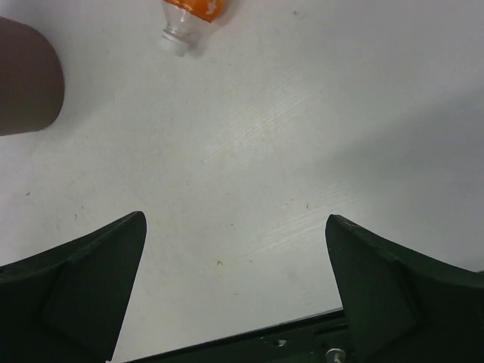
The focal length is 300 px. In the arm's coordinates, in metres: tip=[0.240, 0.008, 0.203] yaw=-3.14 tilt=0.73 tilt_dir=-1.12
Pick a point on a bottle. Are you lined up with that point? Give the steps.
Bottle: pixel (187, 15)
Where the gripper would land, going straight down: (303, 160)
Error right in the image ≈ -0.120 m
Error up in the image ≈ 0.150 m
Image right, in the arm's axes = (cos(yaw), sin(yaw)) = (cos(-3.14), sin(-3.14)) = (-1.000, -0.002)
Image up, in the arm's axes = (-sin(yaw), cos(yaw)) = (0.002, -1.000)
Move = error right × image right + error up × image up = -0.120 × (-1.000, -0.002) + 0.150 × (0.002, -1.000) = (0.120, -0.150) m
Goal = tip + move = (0.240, 0.008) + (0.120, -0.150) = (0.360, -0.142) m
Distance to move = √(0.120² + (-0.150)²) = 0.192 m
Lined up (within 0.02 m)? 0.192 ≥ 0.02, so no
